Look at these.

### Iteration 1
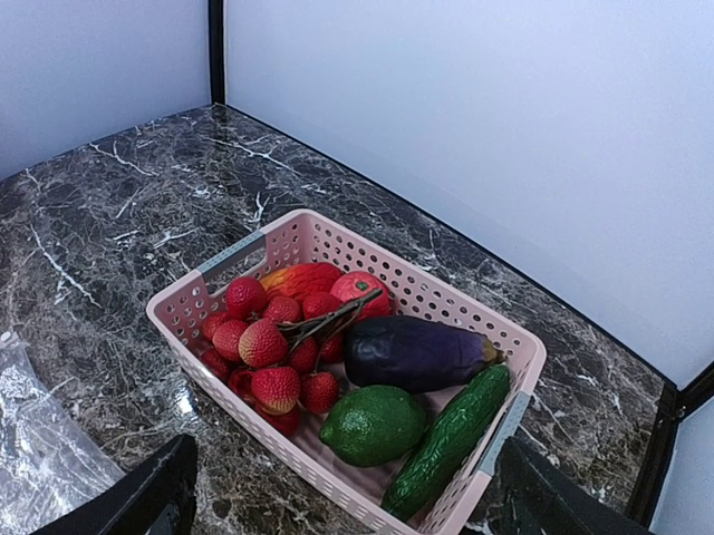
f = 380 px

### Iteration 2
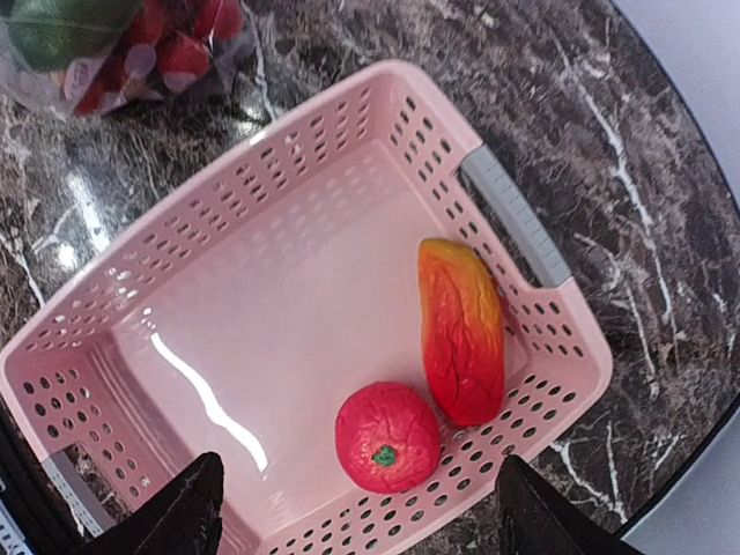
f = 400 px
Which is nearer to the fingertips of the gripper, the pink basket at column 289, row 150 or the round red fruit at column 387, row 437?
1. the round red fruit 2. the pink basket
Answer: 1
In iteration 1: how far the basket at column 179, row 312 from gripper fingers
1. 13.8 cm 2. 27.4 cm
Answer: 2
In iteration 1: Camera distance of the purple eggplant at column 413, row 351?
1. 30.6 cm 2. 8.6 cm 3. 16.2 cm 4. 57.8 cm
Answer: 1
